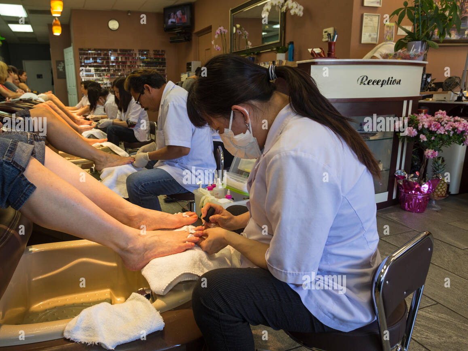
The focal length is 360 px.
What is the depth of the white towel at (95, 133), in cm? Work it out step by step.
Edges: (81, 133), (107, 135)
Actual size ≈ 24.3 cm
Size in the image = √((107 − 81)² + (135 − 133)²) = 26 px
Depth = focal length × actual size / size in the image = 360 × 24.3 / 26 = 336.5 cm
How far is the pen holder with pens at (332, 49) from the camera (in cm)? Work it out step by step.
Edges: (331, 41), (332, 58)
Actual size ≈ 14.3 cm
Size in the image = √((332 − 331)² + (58 − 41)²) = 17 px
Depth = focal length × actual size / size in the image = 360 × 14.3 / 17 = 302.8 cm
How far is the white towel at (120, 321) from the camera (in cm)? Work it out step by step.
Edges: (66, 338), (156, 309)
Actual size ≈ 26.6 cm
Size in the image = √((156 − 66)² + (338 − 309)²) = 95 px
Depth = focal length × actual size / size in the image = 360 × 26.6 / 95 = 100.8 cm
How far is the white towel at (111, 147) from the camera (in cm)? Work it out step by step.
Edges: (93, 143), (129, 155)
Actual size ≈ 29.8 cm
Size in the image = √((129 − 93)² + (155 − 143)²) = 38 px
Depth = focal length × actual size / size in the image = 360 × 29.8 / 38 = 282.3 cm
